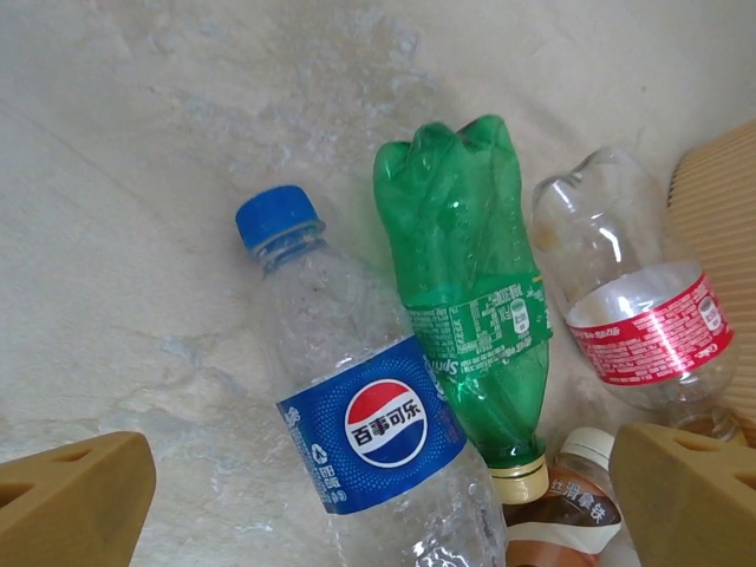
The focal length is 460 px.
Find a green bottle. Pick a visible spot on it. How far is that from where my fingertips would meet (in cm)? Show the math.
Where the fingertips would meet: at (377, 448), depth ≈ 9.4 cm
Green bottle: at (467, 297), depth ≈ 17.5 cm
Ahead = object depth − fingertip depth = 17.5 − 9.4 = 8.1 cm
Right of the fingertips ≈ 3.5 cm
Down from the fingertips ≈ -2.8 cm
Distance = √(ahead² + right² + down²) = √(8.1² + 3.5² + (-2.8)²) = 9.3 cm
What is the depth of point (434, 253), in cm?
17.9
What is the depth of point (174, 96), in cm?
19.4
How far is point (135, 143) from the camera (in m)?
0.187
